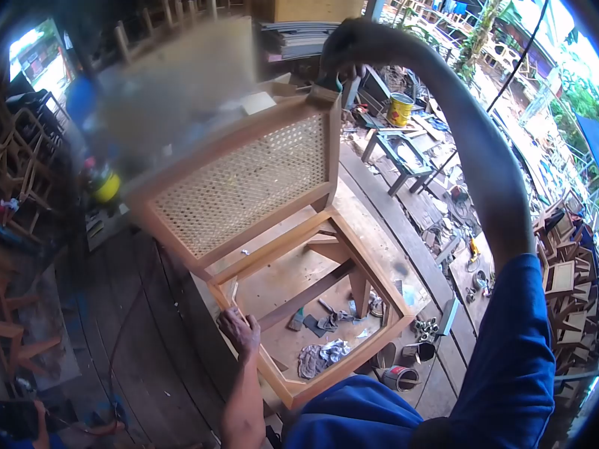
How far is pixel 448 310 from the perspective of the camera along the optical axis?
1455 millimetres

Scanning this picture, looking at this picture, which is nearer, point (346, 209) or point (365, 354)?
point (365, 354)

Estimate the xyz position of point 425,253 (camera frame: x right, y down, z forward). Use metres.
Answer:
(1.063, 0.238, 1.723)

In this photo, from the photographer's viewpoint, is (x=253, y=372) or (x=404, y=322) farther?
(x=404, y=322)

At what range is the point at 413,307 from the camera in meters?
1.114

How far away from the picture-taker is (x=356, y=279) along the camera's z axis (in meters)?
0.850

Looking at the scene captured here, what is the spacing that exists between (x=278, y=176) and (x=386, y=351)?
1.315m

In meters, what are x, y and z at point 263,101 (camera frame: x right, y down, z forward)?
(-0.197, -0.700, 1.157)

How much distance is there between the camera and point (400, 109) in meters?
2.547

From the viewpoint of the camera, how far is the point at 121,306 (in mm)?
1376

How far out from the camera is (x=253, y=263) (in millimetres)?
693

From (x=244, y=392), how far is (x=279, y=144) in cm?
53.5

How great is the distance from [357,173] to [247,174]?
5.542 ft

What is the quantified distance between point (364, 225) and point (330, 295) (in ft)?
1.414

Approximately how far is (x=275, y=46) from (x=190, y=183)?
183.8cm

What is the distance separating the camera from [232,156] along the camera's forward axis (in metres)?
0.406

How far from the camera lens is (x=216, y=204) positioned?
0.468 meters

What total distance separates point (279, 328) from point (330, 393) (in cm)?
55.0

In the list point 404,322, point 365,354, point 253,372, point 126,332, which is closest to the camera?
point 253,372

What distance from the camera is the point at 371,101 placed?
2266 mm

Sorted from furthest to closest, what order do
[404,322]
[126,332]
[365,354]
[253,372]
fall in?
[126,332], [404,322], [365,354], [253,372]

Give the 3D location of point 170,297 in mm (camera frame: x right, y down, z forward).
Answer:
(-923, 527, 1403)
